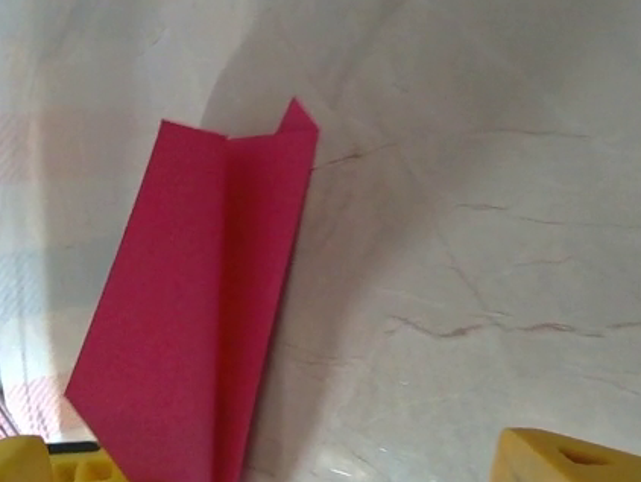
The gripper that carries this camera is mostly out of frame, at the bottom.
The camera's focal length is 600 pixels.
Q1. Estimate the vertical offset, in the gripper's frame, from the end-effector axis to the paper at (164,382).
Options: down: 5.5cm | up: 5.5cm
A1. down: 5.5cm

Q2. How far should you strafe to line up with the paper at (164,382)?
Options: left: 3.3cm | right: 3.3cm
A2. left: 3.3cm

